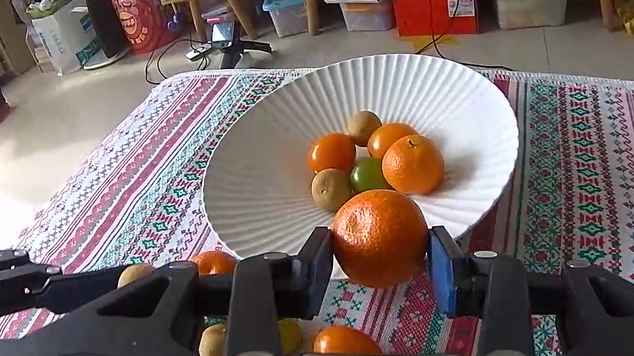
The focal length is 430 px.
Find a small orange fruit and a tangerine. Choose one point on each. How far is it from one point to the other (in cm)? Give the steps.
Small orange fruit: pixel (412, 163), depth: about 24.7 cm
Tangerine: pixel (380, 228), depth: about 12.7 cm
Difference in the image plane: about 2.3 cm
Depth difference = 24.7 - 12.7 = 12.0 cm
Straight-line distance = sqrt(difference in the image plane^2 + depth difference^2) = sqrt(2.3^2 + 12.0^2) = 12.2 cm
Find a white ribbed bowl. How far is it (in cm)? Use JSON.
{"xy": [259, 205], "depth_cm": 27.1}
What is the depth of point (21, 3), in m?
1.416
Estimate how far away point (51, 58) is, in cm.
155.9
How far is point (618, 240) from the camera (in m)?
0.223
